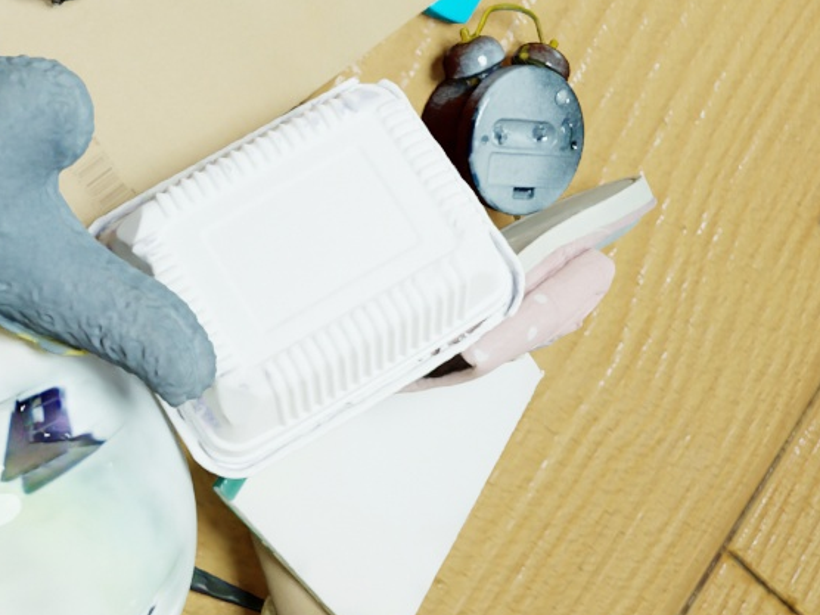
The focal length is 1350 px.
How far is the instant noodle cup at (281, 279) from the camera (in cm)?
59.3
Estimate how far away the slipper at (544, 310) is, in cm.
72.1
